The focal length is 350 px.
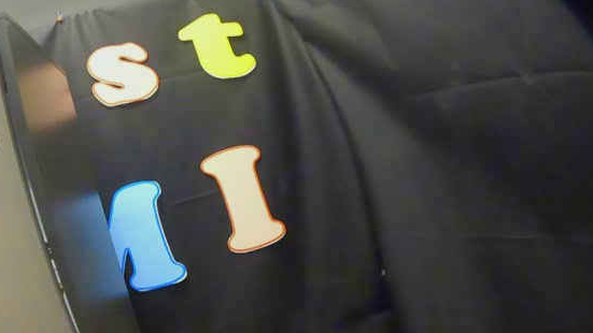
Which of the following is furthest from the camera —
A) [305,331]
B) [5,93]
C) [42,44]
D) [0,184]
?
[305,331]

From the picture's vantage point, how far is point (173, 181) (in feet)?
2.741

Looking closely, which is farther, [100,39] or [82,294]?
[100,39]

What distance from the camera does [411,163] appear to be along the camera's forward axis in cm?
83.4

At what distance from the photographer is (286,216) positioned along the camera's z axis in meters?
0.945

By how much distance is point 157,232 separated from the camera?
0.766m

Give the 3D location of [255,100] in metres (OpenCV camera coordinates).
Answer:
(-0.105, -0.216, 0.992)

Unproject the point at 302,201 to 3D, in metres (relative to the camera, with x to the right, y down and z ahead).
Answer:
(0.018, 0.108, 0.967)

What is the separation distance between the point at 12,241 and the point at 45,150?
163mm

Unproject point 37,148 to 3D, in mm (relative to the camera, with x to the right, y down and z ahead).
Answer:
(-282, -38, 308)

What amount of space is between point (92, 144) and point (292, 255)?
0.629 meters

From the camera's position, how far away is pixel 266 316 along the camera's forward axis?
2.861 ft

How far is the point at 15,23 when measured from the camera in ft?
1.123

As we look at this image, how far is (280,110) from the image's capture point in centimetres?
101.2

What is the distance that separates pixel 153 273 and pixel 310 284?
448 mm

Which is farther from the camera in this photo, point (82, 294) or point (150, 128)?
point (150, 128)

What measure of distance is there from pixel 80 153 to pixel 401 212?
2.427 ft

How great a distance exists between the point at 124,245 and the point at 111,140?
30.9 centimetres

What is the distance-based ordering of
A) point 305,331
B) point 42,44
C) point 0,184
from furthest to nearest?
point 305,331 > point 42,44 > point 0,184

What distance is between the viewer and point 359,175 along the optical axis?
3.088 ft

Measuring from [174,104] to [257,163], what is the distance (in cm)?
28.8

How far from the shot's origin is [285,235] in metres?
0.937

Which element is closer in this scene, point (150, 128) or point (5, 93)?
point (5, 93)
